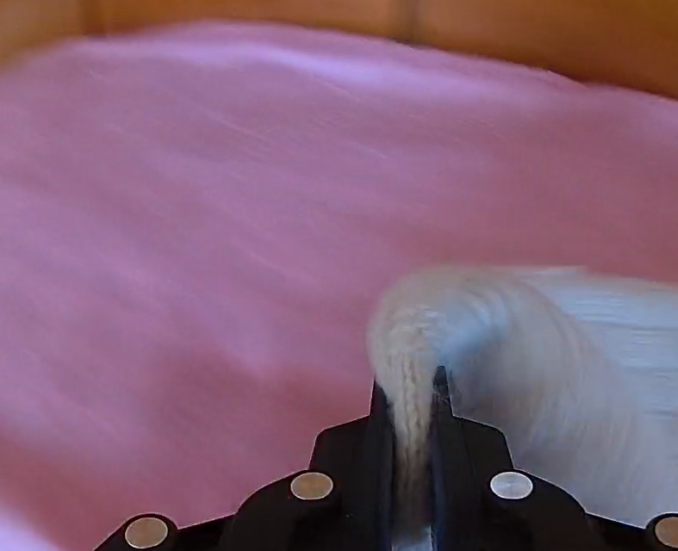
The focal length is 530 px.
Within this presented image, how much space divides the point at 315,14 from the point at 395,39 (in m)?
0.081

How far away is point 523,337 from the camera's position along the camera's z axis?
140 millimetres

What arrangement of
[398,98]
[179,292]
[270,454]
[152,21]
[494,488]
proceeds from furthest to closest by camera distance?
[152,21] → [398,98] → [179,292] → [270,454] → [494,488]

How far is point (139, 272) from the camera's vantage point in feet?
0.894

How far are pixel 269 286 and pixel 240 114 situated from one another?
0.155 m

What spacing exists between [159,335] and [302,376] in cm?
7.2

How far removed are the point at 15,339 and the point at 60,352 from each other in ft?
0.093

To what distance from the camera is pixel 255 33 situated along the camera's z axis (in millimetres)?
449

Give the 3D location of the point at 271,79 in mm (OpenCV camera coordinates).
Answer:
(-55, -151, 395)

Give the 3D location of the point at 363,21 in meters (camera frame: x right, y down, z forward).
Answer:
(0.018, -0.235, 0.456)

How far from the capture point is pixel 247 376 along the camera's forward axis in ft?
0.762

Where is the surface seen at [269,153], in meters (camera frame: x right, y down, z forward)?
(-0.046, -0.078, 0.336)

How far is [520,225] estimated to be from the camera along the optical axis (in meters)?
0.297

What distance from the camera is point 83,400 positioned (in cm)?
21.0

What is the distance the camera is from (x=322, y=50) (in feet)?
1.399

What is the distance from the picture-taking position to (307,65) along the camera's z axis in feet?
1.347

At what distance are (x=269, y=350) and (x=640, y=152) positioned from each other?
1.000 ft

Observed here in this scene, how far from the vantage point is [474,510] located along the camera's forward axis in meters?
0.076

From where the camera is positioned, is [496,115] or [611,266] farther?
[496,115]

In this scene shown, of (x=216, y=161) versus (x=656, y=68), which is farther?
(x=656, y=68)

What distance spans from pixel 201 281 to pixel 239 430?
0.298ft

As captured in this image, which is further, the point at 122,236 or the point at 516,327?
the point at 122,236

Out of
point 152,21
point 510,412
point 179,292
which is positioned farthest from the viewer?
point 152,21
